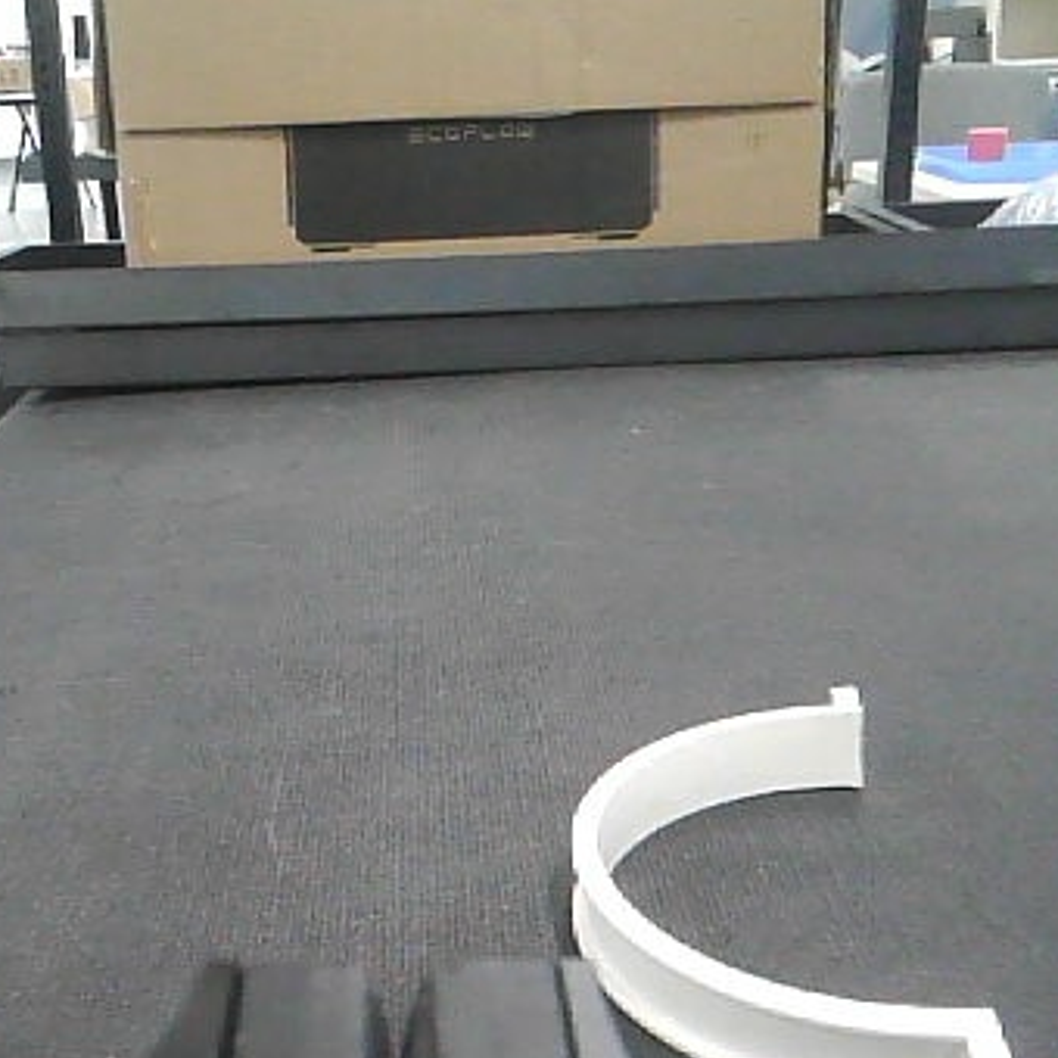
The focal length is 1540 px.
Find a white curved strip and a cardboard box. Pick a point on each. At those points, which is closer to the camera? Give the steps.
White curved strip: pixel (857, 1053), depth ~ 33.8 cm
Cardboard box: pixel (234, 38), depth ~ 99.9 cm
Comparison: 33.8 < 99.9
Closer: white curved strip
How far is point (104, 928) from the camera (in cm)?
42.3
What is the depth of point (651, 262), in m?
1.008
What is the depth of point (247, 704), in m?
0.561
